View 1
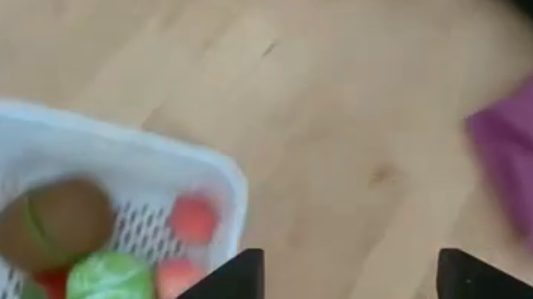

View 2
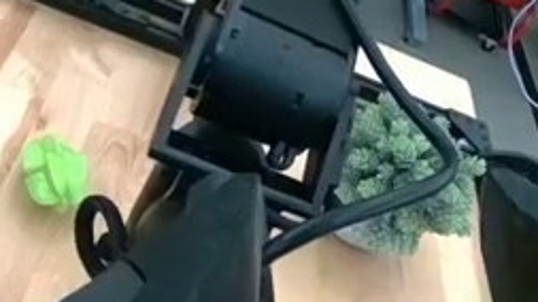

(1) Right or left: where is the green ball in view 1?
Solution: left
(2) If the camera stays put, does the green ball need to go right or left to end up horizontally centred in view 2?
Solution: right
